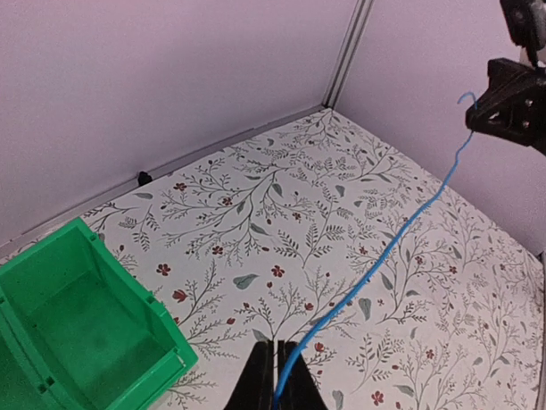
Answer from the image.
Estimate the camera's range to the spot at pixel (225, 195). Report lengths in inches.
Maybe 17.9 in.
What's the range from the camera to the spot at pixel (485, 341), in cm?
Depth: 36.1 cm.
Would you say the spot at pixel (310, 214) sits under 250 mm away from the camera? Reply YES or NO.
NO
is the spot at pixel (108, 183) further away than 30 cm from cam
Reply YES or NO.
YES
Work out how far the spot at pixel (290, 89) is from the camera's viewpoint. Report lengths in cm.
Maybe 65.5 cm.
